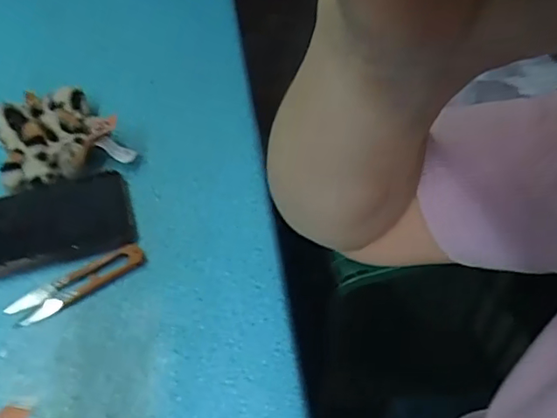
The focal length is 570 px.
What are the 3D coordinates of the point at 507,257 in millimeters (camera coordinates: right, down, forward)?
(112, 24, 290)

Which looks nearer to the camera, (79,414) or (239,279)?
(79,414)

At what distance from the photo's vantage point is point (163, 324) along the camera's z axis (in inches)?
16.11

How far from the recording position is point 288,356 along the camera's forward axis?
1.299 ft

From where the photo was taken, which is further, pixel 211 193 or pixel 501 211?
pixel 211 193

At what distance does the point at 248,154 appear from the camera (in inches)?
20.87

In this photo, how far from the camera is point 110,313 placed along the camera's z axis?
0.41 meters

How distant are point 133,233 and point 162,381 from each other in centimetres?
12.7

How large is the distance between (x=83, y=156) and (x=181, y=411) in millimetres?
233

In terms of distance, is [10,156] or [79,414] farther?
[10,156]

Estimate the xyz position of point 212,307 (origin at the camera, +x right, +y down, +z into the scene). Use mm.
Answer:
(-49, 72, 419)

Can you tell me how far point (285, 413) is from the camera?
371 mm

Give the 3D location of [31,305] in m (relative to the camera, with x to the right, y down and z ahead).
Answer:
(-0.183, 0.071, 0.415)

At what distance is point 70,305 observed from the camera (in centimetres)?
41.5

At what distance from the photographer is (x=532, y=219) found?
268mm

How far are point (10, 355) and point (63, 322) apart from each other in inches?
1.59

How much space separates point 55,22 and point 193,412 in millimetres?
608

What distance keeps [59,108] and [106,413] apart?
0.29 metres

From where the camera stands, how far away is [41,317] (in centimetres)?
40.9

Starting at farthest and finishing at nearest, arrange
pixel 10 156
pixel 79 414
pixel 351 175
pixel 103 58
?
pixel 103 58 > pixel 10 156 > pixel 79 414 > pixel 351 175

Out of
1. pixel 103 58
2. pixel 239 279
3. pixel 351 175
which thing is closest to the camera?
pixel 351 175

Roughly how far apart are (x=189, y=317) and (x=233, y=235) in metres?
0.08

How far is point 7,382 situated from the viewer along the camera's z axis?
37.9 cm
